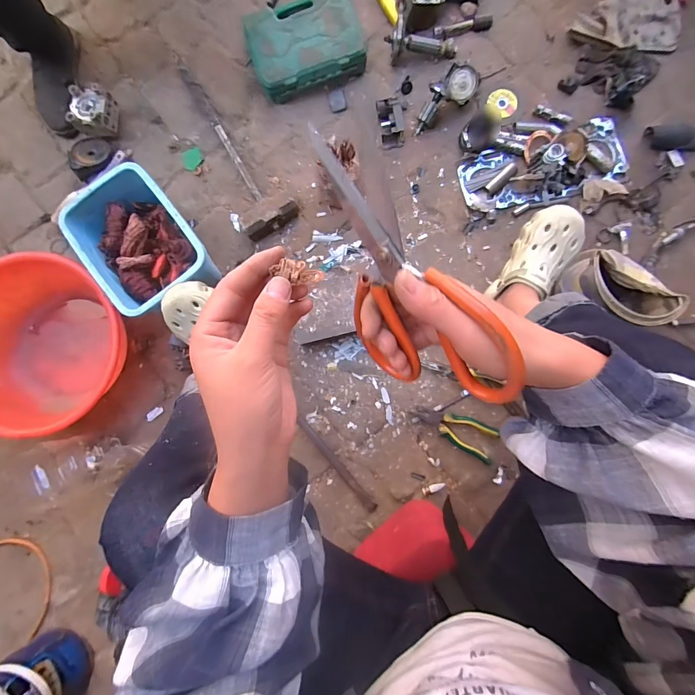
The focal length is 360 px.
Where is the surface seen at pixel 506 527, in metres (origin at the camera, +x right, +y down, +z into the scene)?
(0.186, 0.210, 0.426)

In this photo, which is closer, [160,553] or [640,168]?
[160,553]

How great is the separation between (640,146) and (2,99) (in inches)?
54.53

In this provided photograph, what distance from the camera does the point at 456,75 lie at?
712 millimetres

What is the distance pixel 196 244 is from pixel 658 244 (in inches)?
34.69

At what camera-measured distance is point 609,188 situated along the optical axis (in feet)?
2.354

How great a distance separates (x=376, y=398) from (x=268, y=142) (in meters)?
0.622

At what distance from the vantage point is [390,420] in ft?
2.596

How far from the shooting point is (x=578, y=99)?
74.6cm

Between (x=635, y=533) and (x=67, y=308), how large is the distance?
1095 mm

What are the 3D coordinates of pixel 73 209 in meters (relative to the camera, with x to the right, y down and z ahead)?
(-0.504, -0.253, 0.669)

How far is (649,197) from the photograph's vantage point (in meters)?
0.713

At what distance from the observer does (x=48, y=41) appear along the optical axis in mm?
760

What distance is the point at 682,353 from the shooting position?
0.373 meters

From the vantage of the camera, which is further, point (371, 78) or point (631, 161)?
point (371, 78)

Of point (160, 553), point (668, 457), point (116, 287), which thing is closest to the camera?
point (668, 457)

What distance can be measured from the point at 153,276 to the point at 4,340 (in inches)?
15.49

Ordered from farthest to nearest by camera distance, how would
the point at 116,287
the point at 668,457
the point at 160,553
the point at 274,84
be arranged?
the point at 274,84 > the point at 116,287 > the point at 160,553 > the point at 668,457

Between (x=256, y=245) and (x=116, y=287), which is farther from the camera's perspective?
(x=256, y=245)

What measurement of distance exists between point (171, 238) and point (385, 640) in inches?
28.64

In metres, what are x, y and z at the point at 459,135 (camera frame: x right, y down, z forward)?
(0.235, -0.447, 0.767)

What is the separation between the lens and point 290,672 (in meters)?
0.273

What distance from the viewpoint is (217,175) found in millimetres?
813
